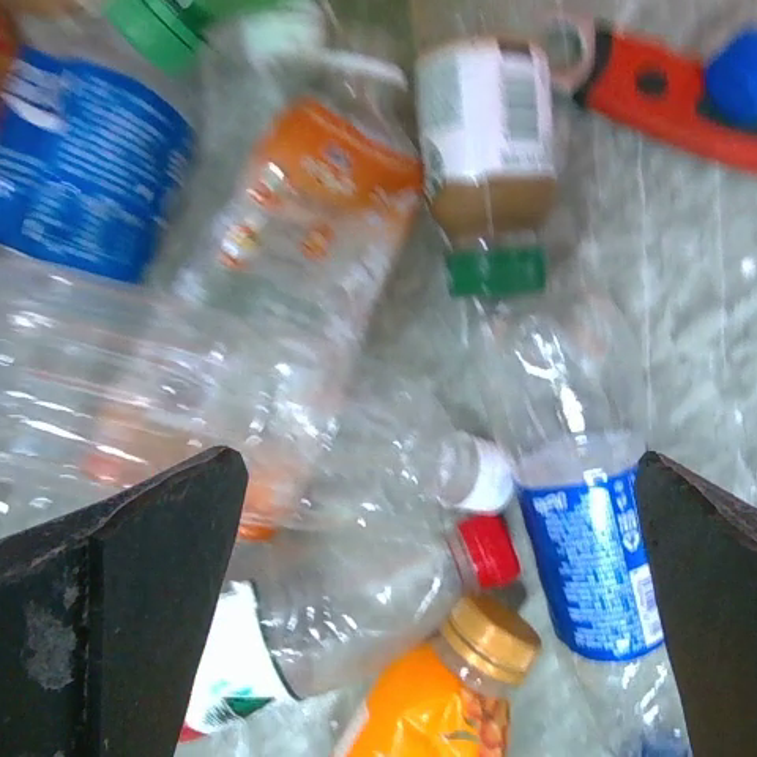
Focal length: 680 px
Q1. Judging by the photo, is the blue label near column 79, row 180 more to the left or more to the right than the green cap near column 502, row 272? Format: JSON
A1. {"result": "left"}

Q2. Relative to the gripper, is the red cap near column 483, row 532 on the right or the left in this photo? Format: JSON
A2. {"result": "right"}

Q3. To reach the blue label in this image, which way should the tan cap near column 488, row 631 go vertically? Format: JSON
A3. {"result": "up"}

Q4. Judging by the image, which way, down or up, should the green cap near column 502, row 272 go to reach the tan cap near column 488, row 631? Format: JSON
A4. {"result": "down"}

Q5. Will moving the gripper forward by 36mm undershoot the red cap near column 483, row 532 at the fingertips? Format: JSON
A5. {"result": true}

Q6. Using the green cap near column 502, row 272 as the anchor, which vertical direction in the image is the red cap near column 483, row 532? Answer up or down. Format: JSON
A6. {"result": "down"}

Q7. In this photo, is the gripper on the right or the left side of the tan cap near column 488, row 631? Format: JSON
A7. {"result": "left"}

